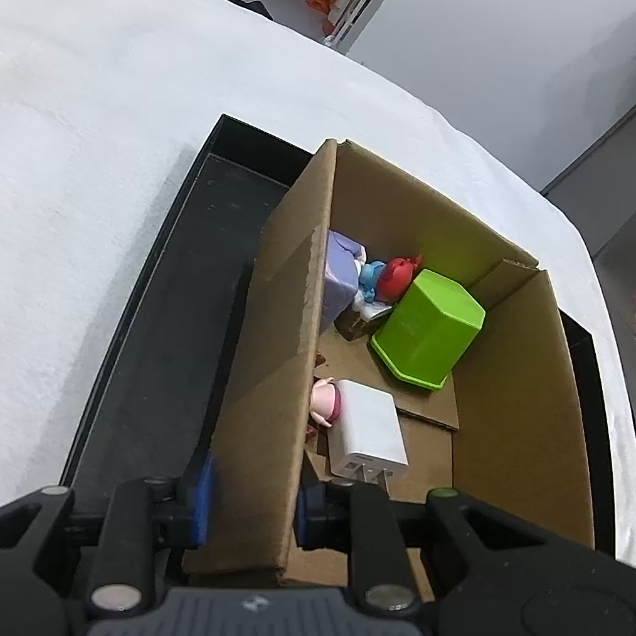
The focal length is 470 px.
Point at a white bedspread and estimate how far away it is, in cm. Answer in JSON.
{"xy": [2, 201], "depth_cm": 22.3}
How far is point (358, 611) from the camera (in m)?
0.06
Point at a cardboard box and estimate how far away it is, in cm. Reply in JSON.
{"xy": [500, 433], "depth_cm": 22.5}
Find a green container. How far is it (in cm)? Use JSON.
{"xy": [438, 320], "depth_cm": 22.6}
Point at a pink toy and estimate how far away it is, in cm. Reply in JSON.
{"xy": [326, 399], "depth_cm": 21.3}
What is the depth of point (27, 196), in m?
0.23
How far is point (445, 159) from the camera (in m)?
0.49
